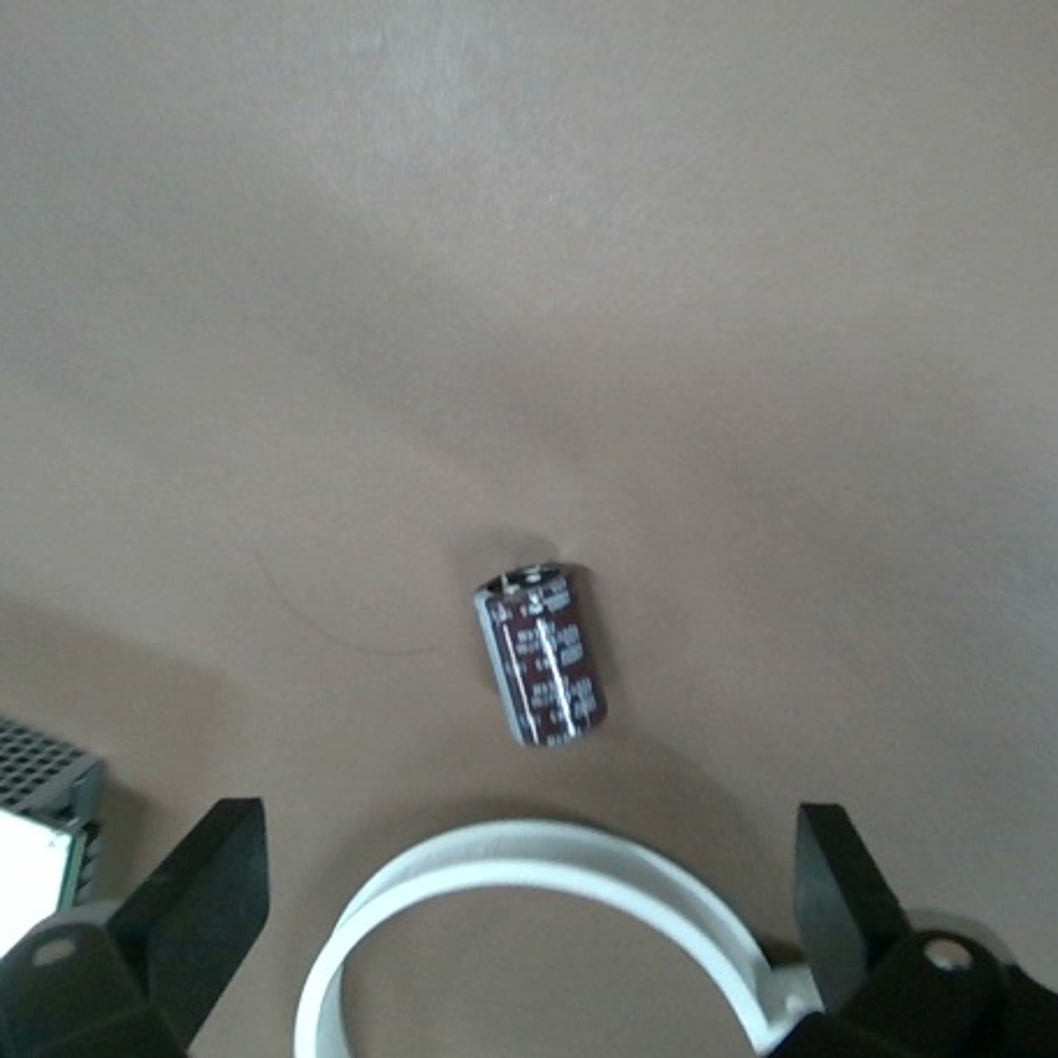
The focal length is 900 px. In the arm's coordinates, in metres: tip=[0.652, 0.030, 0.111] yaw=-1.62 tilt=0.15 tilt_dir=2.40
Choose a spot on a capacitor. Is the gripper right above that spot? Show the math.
Capacitor: pixel (537, 639)
Spot straight below the gripper: (581, 664)
Gap right in the image ≈ -0.011 m
Gap up in the image ≈ 0.008 m
Image right, in the arm's axes = (cos(yaw), sin(yaw)) = (cos(-1.62), sin(-1.62)) = (-0.049, -0.999)
Image up, in the arm's axes = (-sin(yaw), cos(yaw)) = (0.999, -0.049)
Move = gap right × image right + gap up × image up = -0.011 × (-0.049, -0.999) + 0.008 × (0.999, -0.049) = (0.009, 0.011) m
New position = tip + move = (0.652, 0.030) + (0.009, 0.011) = (0.661, 0.041) m
Distance to move = √(0.009² + 0.011²) = 0.014 m
Lined up (within 0.02 m)? 0.014 < 0.02, so yes
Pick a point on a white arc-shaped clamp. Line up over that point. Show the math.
White arc-shaped clamp: pixel (567, 859)
Spot straight below the gripper: (581, 664)
Gap right in the image ≈ -0.007 m
Gap up in the image ≈ -0.068 m
Image right, in the arm's axes = (cos(yaw), sin(yaw)) = (cos(-1.62), sin(-1.62)) = (-0.049, -0.999)
Image up, in the arm's axes = (-sin(yaw), cos(yaw)) = (0.999, -0.049)
Move = gap right × image right + gap up × image up = -0.007 × (-0.049, -0.999) + (-0.068) × (0.999, -0.049) = (-0.068, 0.010) m
New position = tip + move = (0.652, 0.030) + (-0.068, 0.010) = (0.584, 0.040) m
Distance to move = √((-0.068)² + 0.010²) = 0.069 m
Already lined up (within 0.02 m)? 0.069 ≥ 0.02, so no
